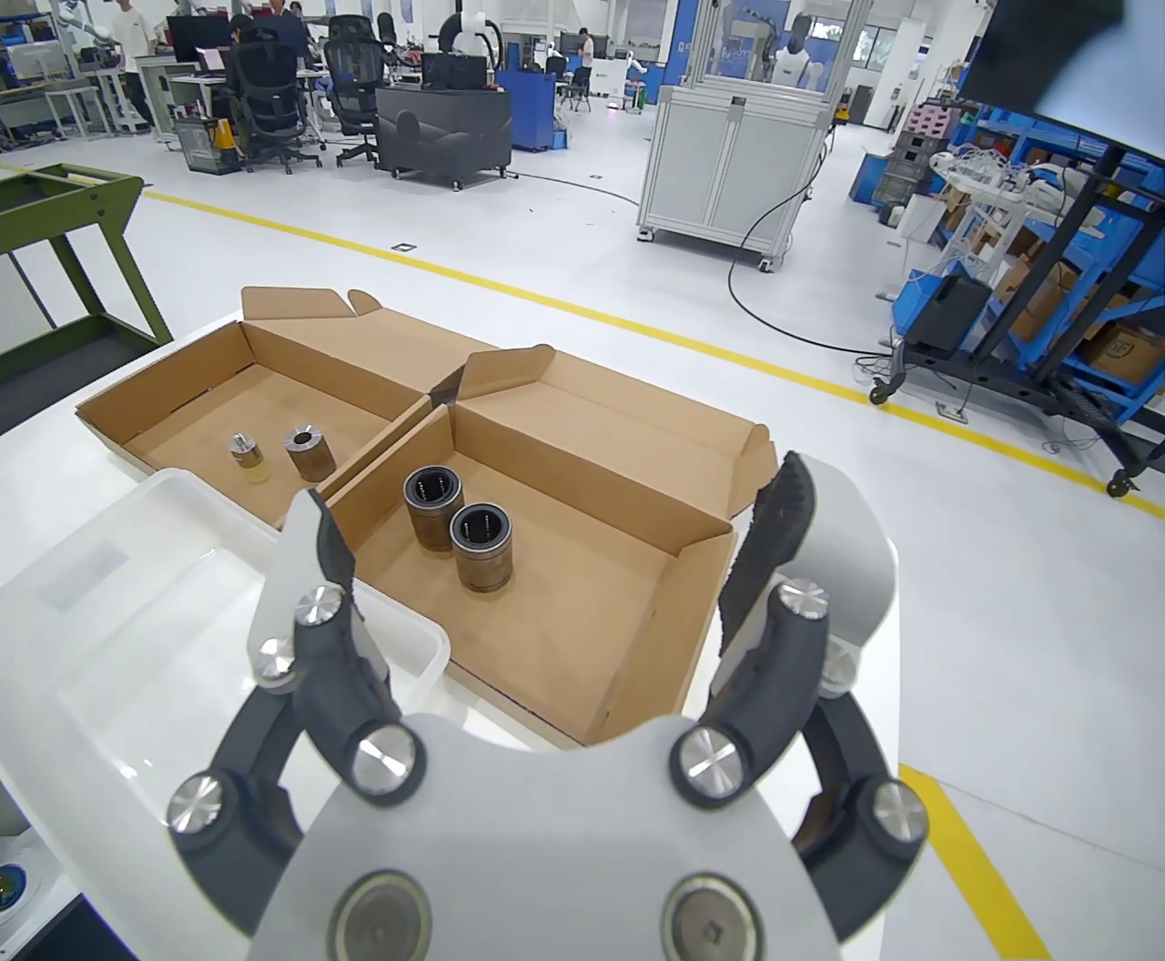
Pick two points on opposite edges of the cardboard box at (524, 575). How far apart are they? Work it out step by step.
Actual size ≈ 33.3 cm
Edges: (342, 488), (698, 658)
Size in pixels = √((698 - 342)² + (658 - 488)²) = 395 px
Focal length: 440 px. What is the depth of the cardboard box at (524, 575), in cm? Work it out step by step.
Distance from the camera = focal length × actual size / size in pixels = 440 × 33.3 / 395 = 37.1 cm
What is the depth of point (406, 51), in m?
3.335
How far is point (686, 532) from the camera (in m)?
0.429
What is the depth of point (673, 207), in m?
2.744
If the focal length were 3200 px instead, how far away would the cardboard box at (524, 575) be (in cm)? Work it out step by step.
Distance from the camera = focal length × actual size / size in pixels = 3200 × 33.3 / 395 = 269.8 cm
